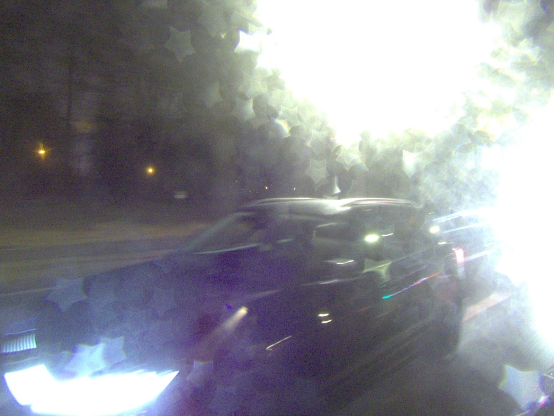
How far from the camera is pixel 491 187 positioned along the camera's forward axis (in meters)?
54.1

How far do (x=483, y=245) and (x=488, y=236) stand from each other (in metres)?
3.42

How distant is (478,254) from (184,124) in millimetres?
9633

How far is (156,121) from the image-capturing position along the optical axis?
32.6 feet

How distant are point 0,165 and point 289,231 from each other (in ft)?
55.1

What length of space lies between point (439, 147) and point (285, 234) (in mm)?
19122

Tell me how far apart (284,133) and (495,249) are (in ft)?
61.8

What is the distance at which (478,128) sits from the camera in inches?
993

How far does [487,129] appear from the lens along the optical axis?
24935 millimetres

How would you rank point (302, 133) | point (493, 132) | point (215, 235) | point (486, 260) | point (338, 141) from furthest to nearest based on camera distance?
point (338, 141) → point (302, 133) → point (493, 132) → point (486, 260) → point (215, 235)

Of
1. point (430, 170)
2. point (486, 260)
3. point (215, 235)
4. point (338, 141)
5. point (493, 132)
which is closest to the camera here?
point (215, 235)

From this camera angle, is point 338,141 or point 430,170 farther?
point 338,141

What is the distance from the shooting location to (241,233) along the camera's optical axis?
3305 millimetres

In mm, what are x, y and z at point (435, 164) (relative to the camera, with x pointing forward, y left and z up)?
(20239, -9313, 2493)

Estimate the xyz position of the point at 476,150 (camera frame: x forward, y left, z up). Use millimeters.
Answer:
(25540, -14828, 4133)

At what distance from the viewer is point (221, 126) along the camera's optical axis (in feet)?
30.8

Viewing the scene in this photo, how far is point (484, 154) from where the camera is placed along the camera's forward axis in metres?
26.0

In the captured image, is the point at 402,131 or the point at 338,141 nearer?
the point at 402,131

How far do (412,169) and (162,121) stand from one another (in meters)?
16.3

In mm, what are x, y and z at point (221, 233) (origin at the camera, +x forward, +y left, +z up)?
(3197, 514, -226)

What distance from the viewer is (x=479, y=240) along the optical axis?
45.5ft

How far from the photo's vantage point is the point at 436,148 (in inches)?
707

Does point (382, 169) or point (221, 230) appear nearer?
point (221, 230)
